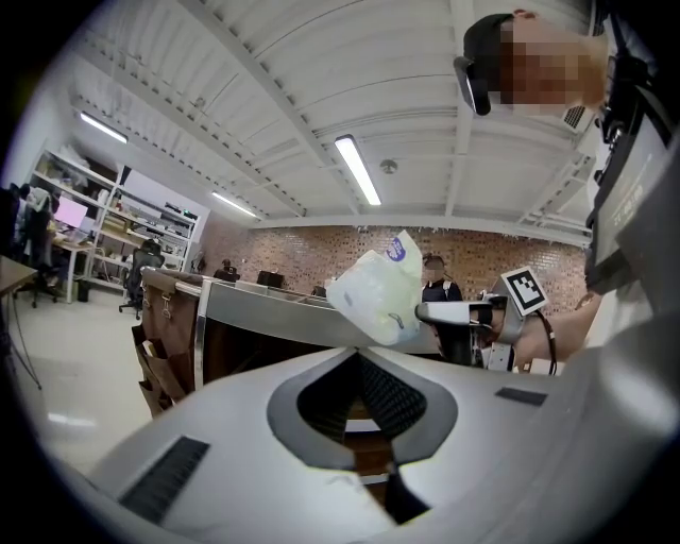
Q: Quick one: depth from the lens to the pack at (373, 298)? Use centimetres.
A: I'd say 20.6 cm.
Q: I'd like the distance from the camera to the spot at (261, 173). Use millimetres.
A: Somewhere near 3027 mm.
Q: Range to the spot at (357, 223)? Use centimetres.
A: 366.3 cm, roughly.
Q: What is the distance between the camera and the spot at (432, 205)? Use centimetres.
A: 313.6 cm, roughly.
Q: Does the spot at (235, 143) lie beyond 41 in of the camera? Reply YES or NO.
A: YES.
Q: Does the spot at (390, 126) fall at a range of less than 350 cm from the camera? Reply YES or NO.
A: YES.
